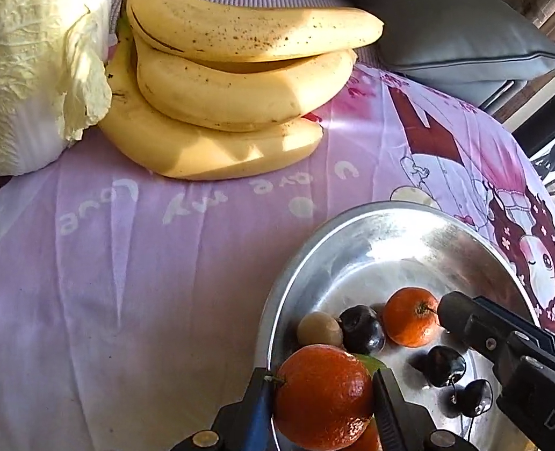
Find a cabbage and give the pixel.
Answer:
(21, 46)

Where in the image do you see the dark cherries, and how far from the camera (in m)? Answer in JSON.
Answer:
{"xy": [446, 368], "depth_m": 0.169}

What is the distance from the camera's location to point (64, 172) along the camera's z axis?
7.37 inches

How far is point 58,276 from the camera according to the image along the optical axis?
0.509ft

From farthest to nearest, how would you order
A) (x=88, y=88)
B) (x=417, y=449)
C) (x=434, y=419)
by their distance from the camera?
(x=434, y=419) > (x=88, y=88) > (x=417, y=449)

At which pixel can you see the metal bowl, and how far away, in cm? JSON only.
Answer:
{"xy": [374, 241], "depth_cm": 20.9}

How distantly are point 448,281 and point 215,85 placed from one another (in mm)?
213

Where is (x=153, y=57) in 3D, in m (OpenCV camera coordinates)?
(-0.074, -0.101, 0.167)

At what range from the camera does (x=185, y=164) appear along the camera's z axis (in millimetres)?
200

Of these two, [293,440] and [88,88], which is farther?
[88,88]

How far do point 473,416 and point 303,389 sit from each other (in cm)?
15.5

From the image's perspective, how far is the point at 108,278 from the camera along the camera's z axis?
6.44 inches

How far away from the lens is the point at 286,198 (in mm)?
223

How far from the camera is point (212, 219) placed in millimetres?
201

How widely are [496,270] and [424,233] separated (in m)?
0.072

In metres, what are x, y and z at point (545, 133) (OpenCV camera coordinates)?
(0.718, -0.309, 0.674)

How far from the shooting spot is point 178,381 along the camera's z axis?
0.484 feet

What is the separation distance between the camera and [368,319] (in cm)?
16.7

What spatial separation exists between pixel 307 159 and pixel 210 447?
0.219 m

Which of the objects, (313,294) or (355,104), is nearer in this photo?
(313,294)
